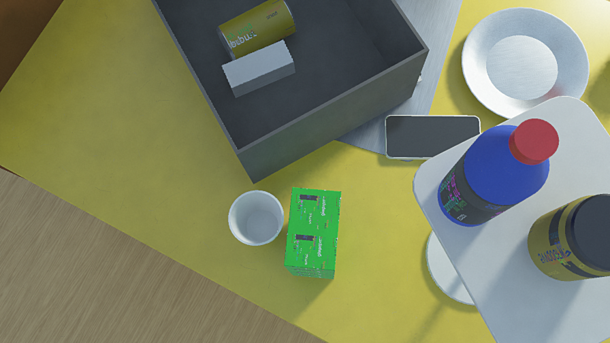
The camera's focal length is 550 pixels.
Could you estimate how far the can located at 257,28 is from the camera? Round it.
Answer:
0.89 m.
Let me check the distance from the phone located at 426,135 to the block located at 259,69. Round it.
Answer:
0.29 m.
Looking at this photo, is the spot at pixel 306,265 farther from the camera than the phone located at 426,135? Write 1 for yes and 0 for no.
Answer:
0
